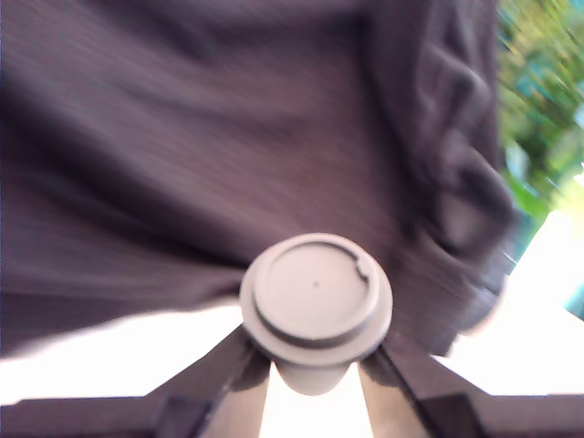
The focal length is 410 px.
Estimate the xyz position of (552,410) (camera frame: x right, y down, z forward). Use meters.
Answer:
(0.033, 0.025, 0.054)

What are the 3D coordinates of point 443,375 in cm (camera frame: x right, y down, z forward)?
(3.0, 3.2, 8.5)

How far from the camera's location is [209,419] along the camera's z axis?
0.242 ft

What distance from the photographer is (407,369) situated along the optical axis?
0.288 ft

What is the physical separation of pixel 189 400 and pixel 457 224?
298 mm

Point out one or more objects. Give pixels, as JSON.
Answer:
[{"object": "grey coffee capsule", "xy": [316, 306]}]

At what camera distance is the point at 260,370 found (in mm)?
108

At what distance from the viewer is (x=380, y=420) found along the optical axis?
0.10m

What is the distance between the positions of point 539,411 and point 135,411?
2.11 inches

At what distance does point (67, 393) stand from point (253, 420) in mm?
178

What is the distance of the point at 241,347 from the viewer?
0.10 metres

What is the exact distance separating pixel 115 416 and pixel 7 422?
1.5 cm

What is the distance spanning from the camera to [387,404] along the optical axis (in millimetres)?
93

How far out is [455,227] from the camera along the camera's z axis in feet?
1.08

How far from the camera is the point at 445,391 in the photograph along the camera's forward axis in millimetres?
78
